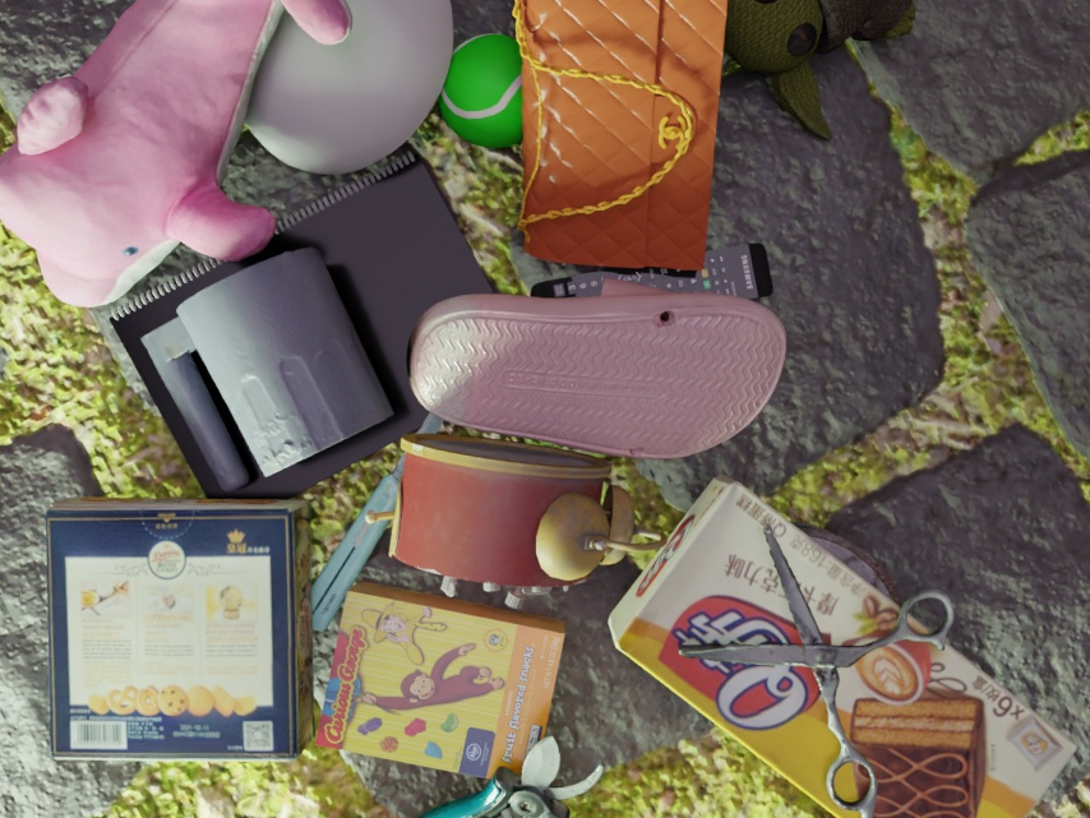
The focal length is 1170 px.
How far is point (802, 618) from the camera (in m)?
0.665
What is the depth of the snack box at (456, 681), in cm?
68.3
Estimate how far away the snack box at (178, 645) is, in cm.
67.1
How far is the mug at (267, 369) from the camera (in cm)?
65.9
